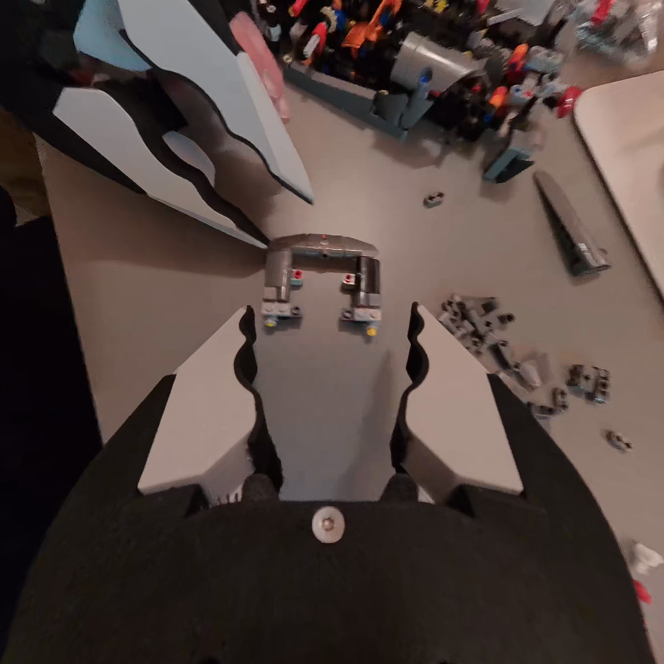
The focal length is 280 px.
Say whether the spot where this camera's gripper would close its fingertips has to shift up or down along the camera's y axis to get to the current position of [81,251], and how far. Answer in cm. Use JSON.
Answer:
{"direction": "up", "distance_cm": 3.6}

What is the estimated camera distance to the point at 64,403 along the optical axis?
0.640 feet

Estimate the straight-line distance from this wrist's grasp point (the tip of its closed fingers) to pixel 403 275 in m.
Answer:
0.068

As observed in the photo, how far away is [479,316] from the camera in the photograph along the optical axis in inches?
7.33

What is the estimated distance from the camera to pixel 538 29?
20.4 centimetres

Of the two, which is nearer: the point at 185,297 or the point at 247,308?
the point at 247,308

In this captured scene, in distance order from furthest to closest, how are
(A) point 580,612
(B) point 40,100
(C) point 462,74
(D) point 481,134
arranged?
(D) point 481,134 → (C) point 462,74 → (B) point 40,100 → (A) point 580,612

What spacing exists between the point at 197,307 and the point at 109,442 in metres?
0.122

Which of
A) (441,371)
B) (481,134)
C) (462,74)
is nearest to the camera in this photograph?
(441,371)

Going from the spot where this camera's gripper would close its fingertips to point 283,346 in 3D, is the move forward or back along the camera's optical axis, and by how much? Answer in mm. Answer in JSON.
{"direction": "forward", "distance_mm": 26}

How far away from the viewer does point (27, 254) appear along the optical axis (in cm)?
28.4

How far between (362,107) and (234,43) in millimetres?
121

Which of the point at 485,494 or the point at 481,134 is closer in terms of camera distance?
the point at 485,494

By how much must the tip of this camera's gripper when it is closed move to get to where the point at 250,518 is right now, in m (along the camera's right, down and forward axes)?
(-0.015, 0.048, -0.103)

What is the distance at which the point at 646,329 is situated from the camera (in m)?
0.201

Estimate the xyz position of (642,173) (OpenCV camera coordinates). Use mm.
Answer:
(242, -123, 217)

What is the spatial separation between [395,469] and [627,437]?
0.160 m

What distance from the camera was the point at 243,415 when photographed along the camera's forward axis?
0.243 feet

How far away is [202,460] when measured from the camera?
0.208 ft

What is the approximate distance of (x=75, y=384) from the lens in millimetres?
203

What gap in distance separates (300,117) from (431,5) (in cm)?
11.3

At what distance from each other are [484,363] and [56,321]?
12.60 inches

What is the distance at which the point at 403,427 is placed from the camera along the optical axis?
7.3 centimetres

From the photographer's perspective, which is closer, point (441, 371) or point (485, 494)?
point (485, 494)

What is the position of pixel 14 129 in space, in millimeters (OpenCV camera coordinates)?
(-470, -300, 413)

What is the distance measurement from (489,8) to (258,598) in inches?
15.17

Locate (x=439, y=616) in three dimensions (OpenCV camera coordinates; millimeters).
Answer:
(15, 41, 40)
